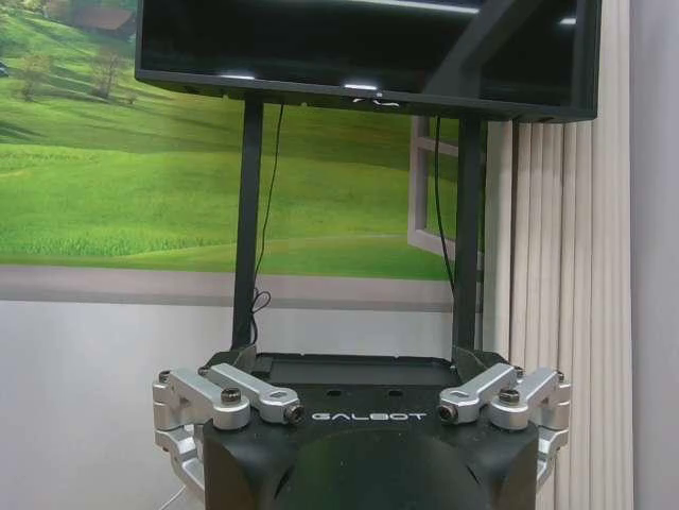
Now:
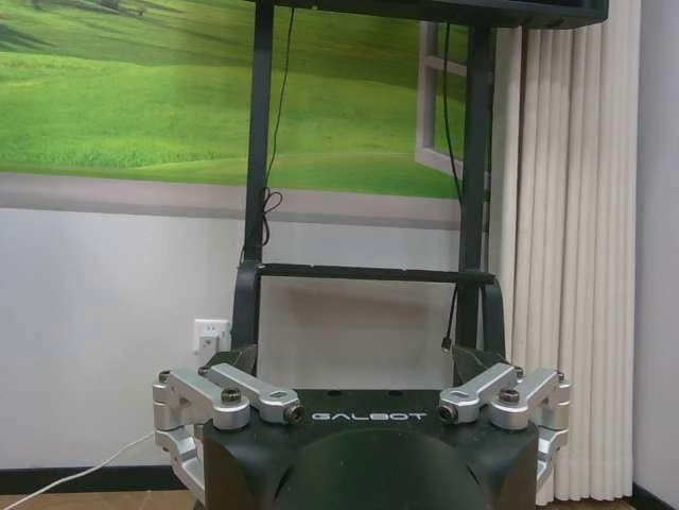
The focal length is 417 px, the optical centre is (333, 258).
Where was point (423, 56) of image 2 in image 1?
[415, 139]
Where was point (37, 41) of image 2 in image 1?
[26, 132]
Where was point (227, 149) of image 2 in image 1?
[216, 235]
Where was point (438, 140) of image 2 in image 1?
[430, 222]
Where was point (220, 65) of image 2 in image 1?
[210, 151]
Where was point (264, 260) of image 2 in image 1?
[254, 347]
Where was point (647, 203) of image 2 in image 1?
[642, 290]
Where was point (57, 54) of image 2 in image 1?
[46, 144]
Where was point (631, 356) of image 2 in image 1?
[630, 447]
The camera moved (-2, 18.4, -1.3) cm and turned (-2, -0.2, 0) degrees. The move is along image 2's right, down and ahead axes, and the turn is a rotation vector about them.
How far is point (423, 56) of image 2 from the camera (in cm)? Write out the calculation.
Same point in image 1: (415, 139)
Lens distortion: small
With the camera's turn undone = (415, 139) rotated by (2, 0.2, 0) degrees = (417, 123)
Disparity in y = 123 - 56 = 67 px
Pixels from centre = 123 - 258 = -135 px
Depth = (focal length * move down - pixels from centre * move ahead) / disparity = (417 * 18.4 - (-135) * (-1.3)) / 67 = (7672.8 - 175.5) / 67 = 7497.3 / 67 = 111.9 cm
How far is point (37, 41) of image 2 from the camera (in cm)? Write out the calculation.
Same point in image 1: (26, 132)
Lens distortion: small
With the camera's turn undone = (26, 132) rotated by (2, 0.2, 0) degrees = (25, 116)
Disparity in y = 116 - 41 = 75 px
Pixels from centre = 116 - 258 = -142 px
Depth = (focal length * move down - pixels from centre * move ahead) / disparity = (417 * 18.4 - (-142) * (-1.3)) / 75 = (7672.8 - 184.6) / 75 = 7488.2 / 75 = 99.8 cm
